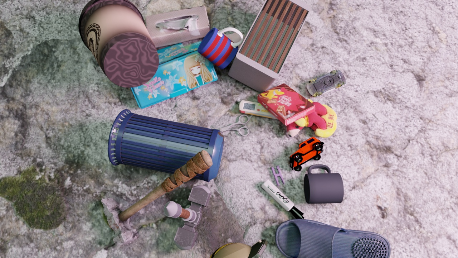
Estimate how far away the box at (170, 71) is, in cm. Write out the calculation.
Edge pixels: (132, 93), (210, 62)
True span ≈ 23.0 cm
Span in pixels = √((210 − 132)² + (93 − 62)²) = 84 px
Focal length ≈ 330 px
Distance from the camera = focal length × true span / span in pixels = 330 × 23.0 / 84 = 90.4 cm
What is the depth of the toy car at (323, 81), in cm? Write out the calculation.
Edge pixels: (307, 90), (343, 75)
True span ≈ 10.6 cm
Span in pixels = √((343 − 307)² + (90 − 75)²) = 39 px
Distance from the camera = focal length × true span / span in pixels = 330 × 10.6 / 39 = 89.7 cm
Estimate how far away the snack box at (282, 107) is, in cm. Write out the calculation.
Edge pixels: (257, 95), (314, 109)
True span ≈ 15.1 cm
Span in pixels = √((314 − 257)² + (109 − 95)²) = 59 px
Distance from the camera = focal length × true span / span in pixels = 330 × 15.1 / 59 = 84.5 cm
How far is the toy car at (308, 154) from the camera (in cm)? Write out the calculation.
Edge pixels: (289, 163), (324, 143)
True span ≈ 9.9 cm
Span in pixels = √((324 − 289)² + (163 − 143)²) = 40 px
Distance from the camera = focal length × true span / span in pixels = 330 × 9.9 / 40 = 81.7 cm
